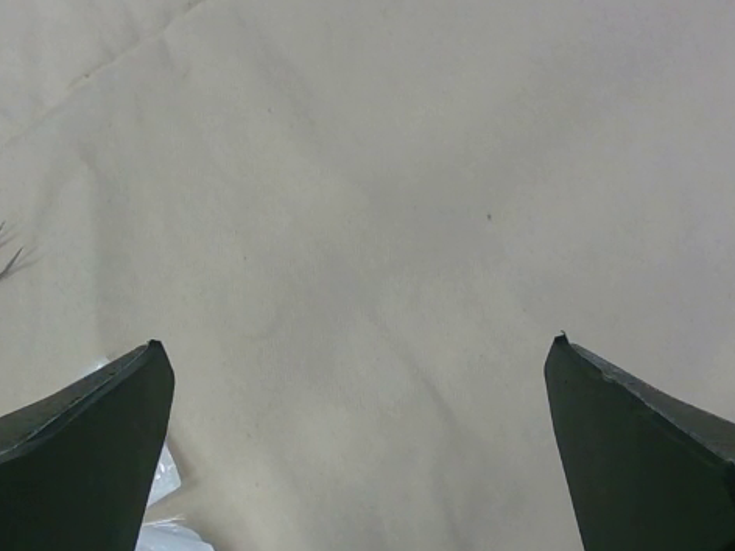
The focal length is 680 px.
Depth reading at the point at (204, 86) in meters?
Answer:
I'd estimate 0.298 metres.
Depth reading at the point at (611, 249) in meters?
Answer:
I'd estimate 0.291 metres.
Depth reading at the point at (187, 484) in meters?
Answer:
I'd estimate 0.259 metres.
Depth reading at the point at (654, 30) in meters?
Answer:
I'd estimate 0.318 metres.
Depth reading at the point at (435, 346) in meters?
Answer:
I'd estimate 0.277 metres.
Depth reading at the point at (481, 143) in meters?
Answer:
I'd estimate 0.299 metres.
